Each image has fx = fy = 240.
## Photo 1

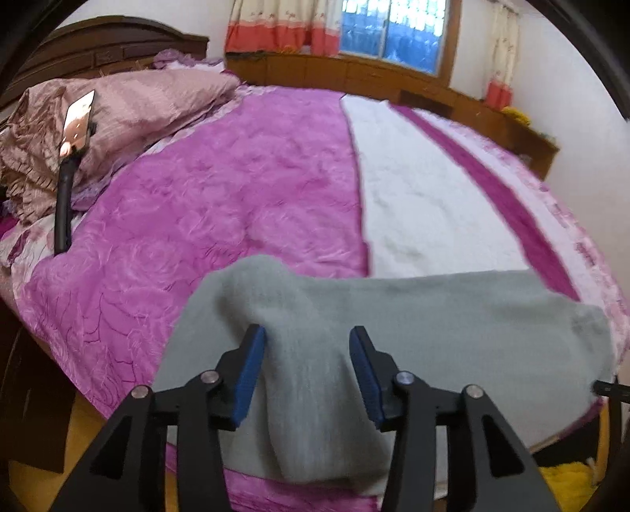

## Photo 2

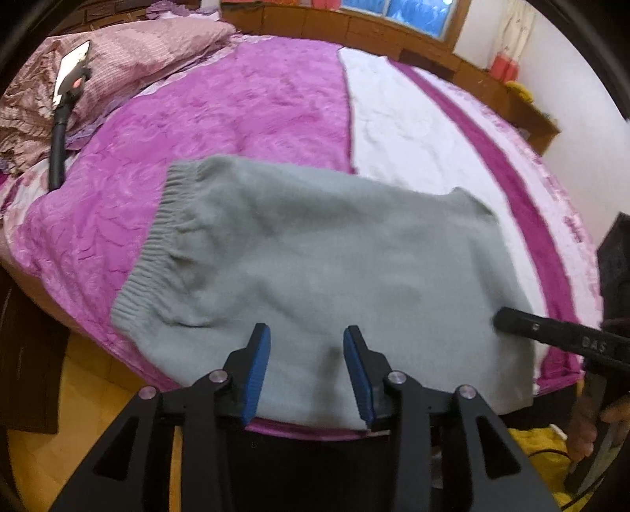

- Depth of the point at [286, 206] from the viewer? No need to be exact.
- Estimated at 145 millimetres.
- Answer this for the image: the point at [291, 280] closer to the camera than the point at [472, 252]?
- yes
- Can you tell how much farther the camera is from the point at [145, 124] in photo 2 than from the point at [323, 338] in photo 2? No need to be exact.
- 107 millimetres more distance.
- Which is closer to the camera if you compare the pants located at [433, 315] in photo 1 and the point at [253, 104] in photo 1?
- Looks like the pants located at [433, 315] in photo 1.
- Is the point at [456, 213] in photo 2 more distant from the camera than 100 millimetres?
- yes
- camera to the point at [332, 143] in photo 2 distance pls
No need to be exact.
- Looks like 255 millimetres.
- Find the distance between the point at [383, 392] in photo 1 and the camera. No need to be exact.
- It's 70 millimetres away.
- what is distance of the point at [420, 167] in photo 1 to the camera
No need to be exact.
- Around 421 millimetres.
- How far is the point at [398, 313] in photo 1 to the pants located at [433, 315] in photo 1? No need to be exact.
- Roughly 34 millimetres in a straight line.
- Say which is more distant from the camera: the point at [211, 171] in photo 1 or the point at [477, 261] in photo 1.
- The point at [211, 171] in photo 1 is deeper.
